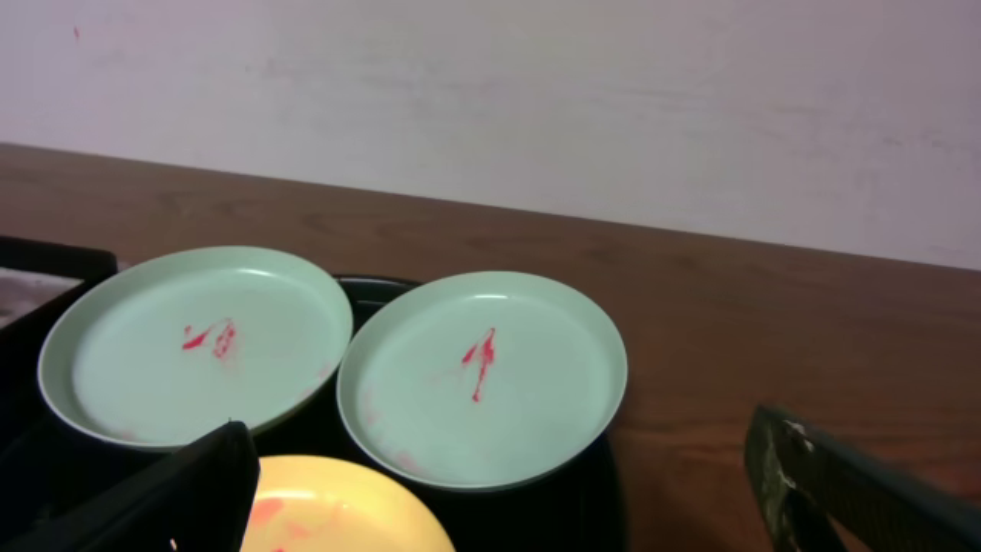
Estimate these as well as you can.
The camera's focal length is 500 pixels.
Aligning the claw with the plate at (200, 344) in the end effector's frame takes 19.5 centimetres to the left and 11.1 centimetres down.
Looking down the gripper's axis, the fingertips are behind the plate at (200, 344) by 21.2 centimetres.
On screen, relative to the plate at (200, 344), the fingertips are lower.
